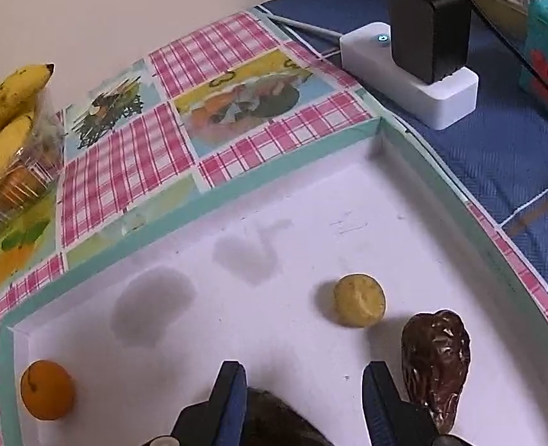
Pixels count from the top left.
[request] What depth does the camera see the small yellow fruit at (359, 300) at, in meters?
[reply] ~0.174m
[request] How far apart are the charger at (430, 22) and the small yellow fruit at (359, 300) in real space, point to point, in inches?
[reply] ~6.7in
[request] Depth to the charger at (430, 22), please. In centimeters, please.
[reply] ~20.3cm
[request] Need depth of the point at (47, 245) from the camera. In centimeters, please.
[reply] ~28.2cm
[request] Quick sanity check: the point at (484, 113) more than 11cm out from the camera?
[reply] Yes
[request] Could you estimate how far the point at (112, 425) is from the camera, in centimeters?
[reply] ~18.9cm
